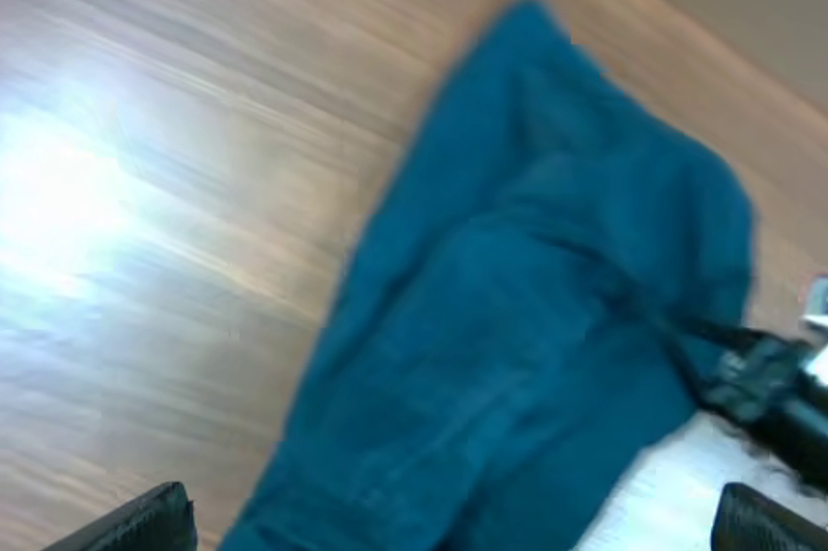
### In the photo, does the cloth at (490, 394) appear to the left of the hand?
nope

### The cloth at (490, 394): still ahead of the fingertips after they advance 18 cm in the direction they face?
yep

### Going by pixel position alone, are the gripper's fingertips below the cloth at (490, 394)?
yep

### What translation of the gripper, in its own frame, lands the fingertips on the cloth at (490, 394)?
2.1 cm to the right; 14.3 cm down; 24.1 cm forward

